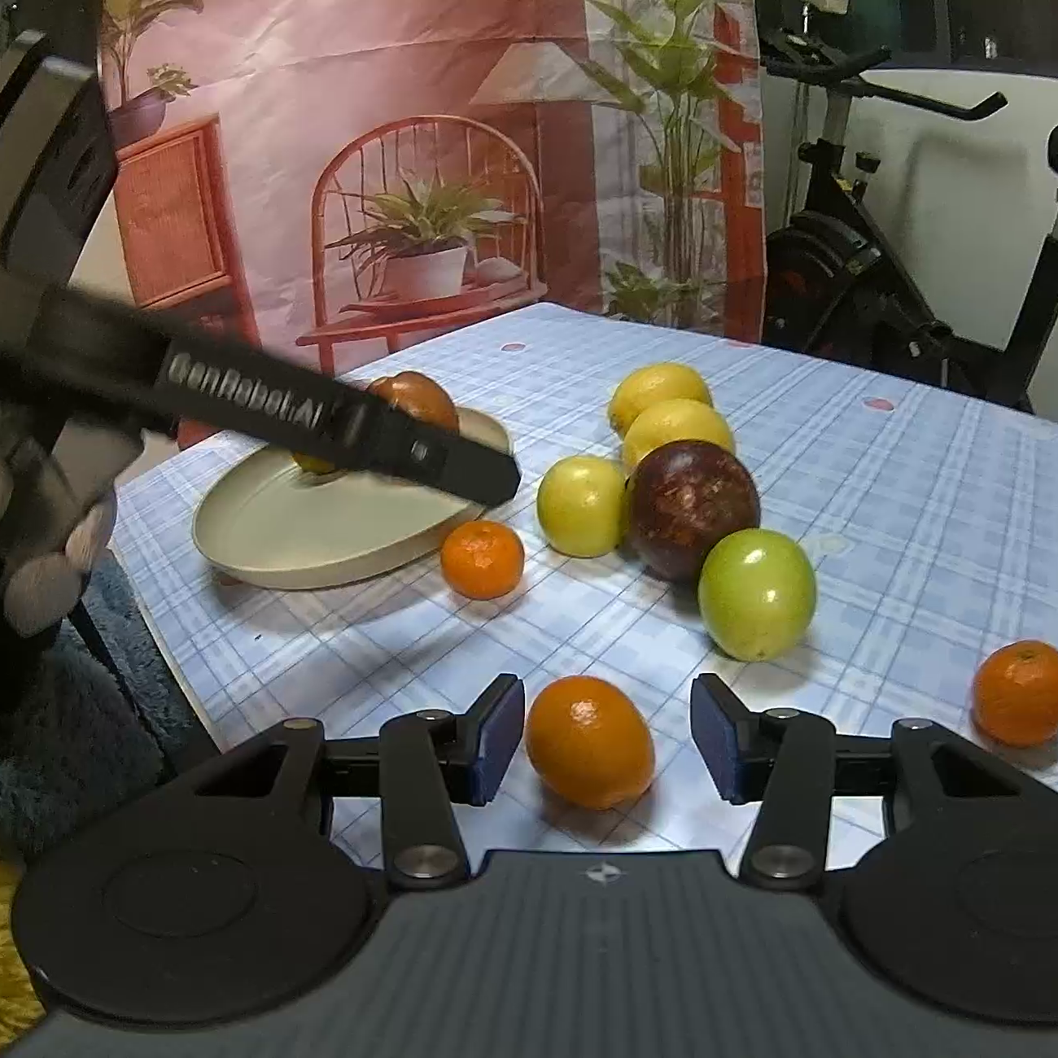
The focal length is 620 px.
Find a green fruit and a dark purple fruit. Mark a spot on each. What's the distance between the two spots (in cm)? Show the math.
Green fruit: pixel (754, 582), depth ≈ 20.7 cm
Dark purple fruit: pixel (691, 494), depth ≈ 23.7 cm
Gap in the image plane ≈ 3.7 cm
Depth gap = 23.7 - 20.7 = 3.0 cm
Distance = √(gap in the image plane² + depth gap²) = √(3.7² + 3.0²) = 4.8 cm
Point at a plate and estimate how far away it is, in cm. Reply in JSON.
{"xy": [271, 523], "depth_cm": 32.1}
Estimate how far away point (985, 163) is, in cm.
104.4
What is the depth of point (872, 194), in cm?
138.1
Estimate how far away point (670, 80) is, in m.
1.005
